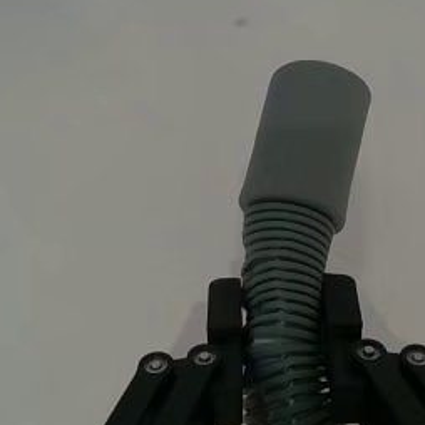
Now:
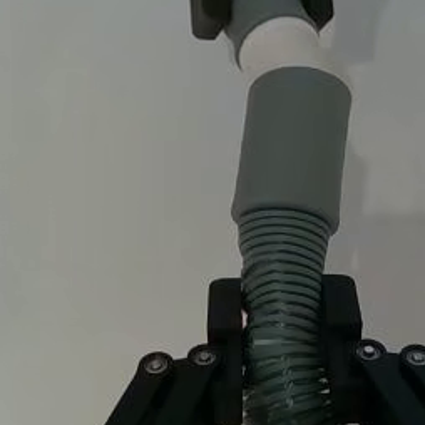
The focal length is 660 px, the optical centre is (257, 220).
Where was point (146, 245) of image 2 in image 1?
out of view
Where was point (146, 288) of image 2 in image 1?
out of view
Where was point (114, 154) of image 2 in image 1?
out of view
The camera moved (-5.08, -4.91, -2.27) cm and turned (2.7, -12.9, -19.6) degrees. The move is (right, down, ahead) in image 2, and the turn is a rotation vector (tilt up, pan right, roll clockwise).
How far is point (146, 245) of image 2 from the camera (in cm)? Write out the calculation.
Match in image 1: out of view, so can't triangulate
Depth ~ 30.1 cm
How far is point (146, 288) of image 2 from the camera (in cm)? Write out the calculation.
Match in image 1: out of view, so can't triangulate
Depth ~ 29.1 cm
